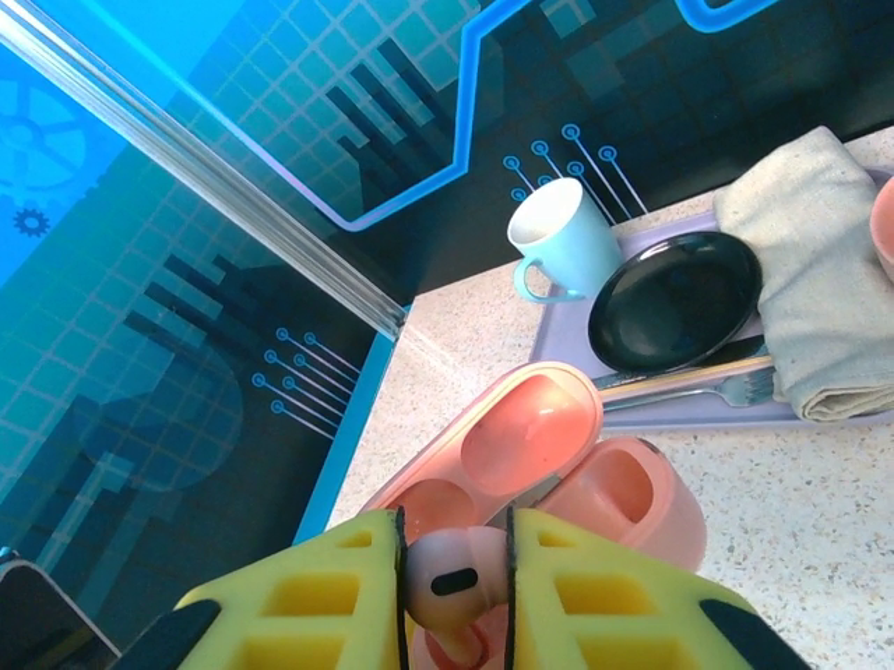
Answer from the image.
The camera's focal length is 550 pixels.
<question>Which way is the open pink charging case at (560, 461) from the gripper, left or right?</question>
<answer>Right!</answer>
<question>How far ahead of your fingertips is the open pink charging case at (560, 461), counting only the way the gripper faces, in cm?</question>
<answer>Looks like 1.5 centimeters.</answer>
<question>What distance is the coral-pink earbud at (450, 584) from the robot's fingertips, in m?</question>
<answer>Around 0.015 meters to the coral-pink earbud at (450, 584).</answer>
